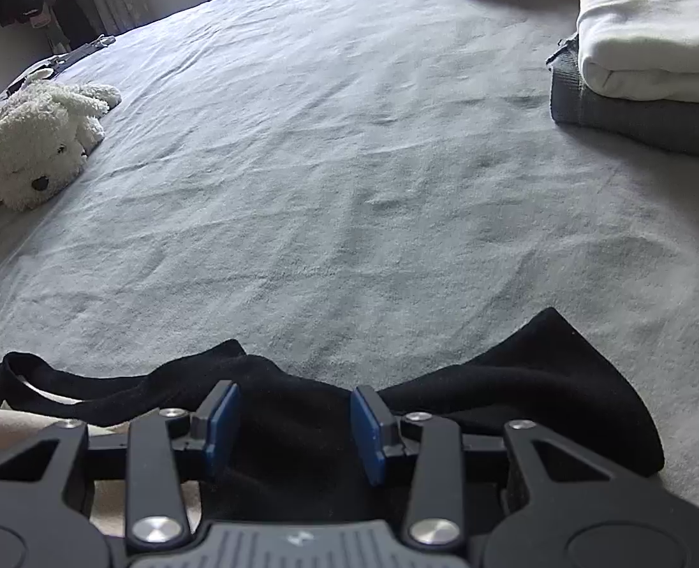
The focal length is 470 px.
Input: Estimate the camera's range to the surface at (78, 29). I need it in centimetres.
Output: 202.4 cm
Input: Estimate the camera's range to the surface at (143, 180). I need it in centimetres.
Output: 40.3 cm
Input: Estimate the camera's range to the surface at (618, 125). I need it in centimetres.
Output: 28.3 cm
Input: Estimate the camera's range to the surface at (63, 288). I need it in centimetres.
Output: 31.4 cm
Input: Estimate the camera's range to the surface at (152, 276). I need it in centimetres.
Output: 29.9 cm
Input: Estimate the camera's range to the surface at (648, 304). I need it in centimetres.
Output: 19.7 cm
